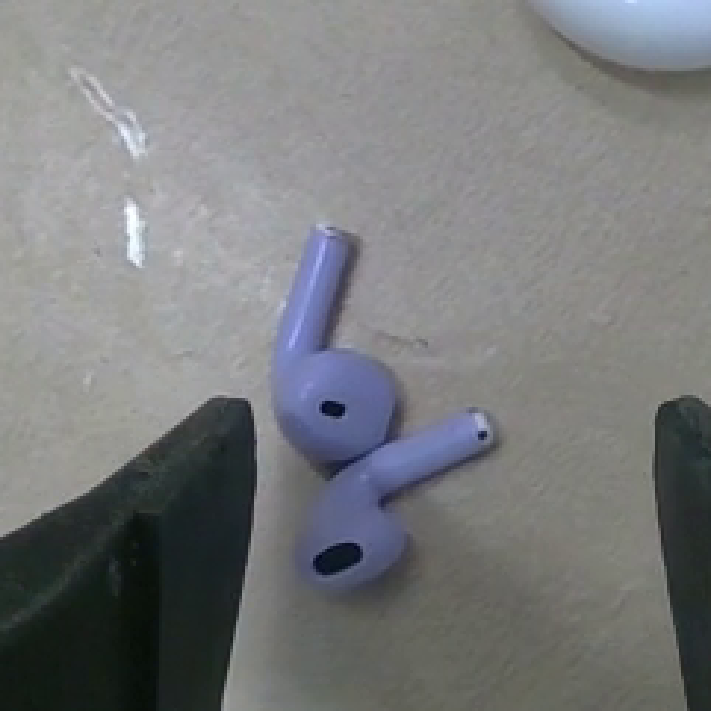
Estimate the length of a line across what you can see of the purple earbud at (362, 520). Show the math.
True size ≈ 2.8 cm
Opposite edges: (314, 581), (446, 419)
Apparent size = sqrt((446 - 314)^2 + (581 - 419)^2) = 209 px
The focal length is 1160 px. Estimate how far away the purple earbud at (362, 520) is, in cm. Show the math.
Distance from the camera = focal length * true size / apparent size = 1160 * 2.8 / 209 = 15.5 cm
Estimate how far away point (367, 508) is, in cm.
15.5
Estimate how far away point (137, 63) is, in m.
0.173
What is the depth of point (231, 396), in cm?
15.2
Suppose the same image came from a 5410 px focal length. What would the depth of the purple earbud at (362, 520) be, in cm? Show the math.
Distance from the camera = focal length * true size / apparent size = 5410 * 2.8 / 209 = 72.5 cm
